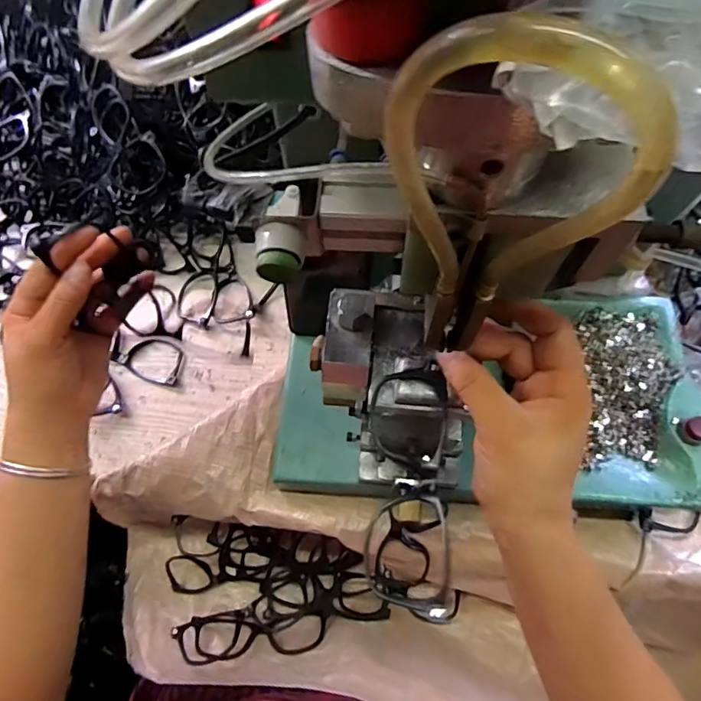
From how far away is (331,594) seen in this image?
21.32 inches

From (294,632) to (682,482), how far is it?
0.405m

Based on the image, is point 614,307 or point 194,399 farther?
point 194,399

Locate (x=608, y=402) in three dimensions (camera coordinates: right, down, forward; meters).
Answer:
(0.234, 0.048, 0.443)

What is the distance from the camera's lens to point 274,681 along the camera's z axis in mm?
454

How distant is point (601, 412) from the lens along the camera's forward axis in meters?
0.440

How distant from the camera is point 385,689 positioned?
434mm

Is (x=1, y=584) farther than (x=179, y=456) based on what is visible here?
No

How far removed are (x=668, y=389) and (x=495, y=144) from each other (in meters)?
0.390

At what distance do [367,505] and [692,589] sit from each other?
29.3 cm

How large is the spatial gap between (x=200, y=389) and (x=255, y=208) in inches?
13.49

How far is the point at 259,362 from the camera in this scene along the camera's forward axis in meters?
0.542

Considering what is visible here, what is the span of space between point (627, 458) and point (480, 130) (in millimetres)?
380

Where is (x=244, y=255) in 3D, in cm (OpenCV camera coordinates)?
(-13.0, -11.7, 59.7)

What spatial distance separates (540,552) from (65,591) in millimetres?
341

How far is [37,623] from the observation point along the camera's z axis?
1.150 ft

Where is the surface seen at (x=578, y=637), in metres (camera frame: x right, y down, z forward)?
(0.129, 0.162, 0.276)

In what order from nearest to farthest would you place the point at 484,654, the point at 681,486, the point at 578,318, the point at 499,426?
the point at 499,426, the point at 681,486, the point at 578,318, the point at 484,654

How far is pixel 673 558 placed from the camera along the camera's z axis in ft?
1.431

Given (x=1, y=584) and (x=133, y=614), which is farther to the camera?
(x=133, y=614)

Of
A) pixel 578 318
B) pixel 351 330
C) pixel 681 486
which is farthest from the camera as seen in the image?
pixel 578 318

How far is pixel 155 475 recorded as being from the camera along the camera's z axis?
474 mm

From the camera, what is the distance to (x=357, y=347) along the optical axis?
324 mm
